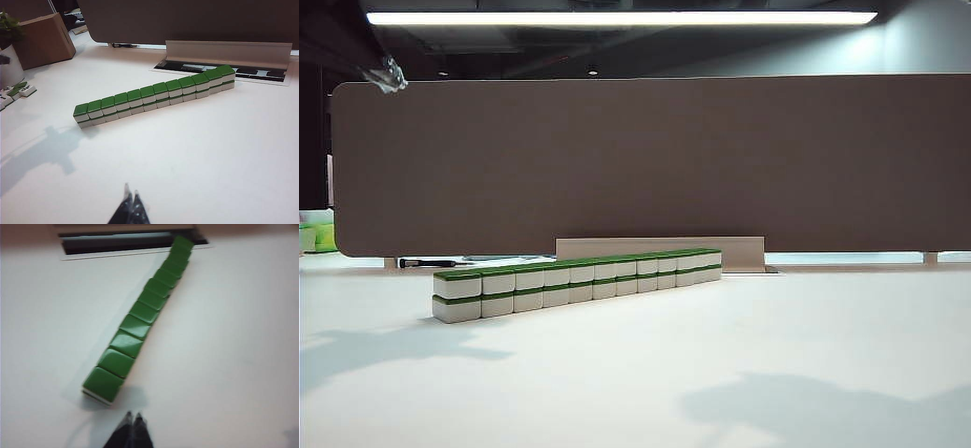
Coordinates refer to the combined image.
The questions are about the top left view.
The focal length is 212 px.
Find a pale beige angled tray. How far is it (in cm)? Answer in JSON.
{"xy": [226, 49], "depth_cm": 61.5}
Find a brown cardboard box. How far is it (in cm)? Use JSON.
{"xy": [44, 39], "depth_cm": 86.0}
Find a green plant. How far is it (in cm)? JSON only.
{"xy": [9, 29], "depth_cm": 75.5}
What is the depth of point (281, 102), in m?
0.45
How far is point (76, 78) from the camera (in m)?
0.76
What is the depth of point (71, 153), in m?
0.46
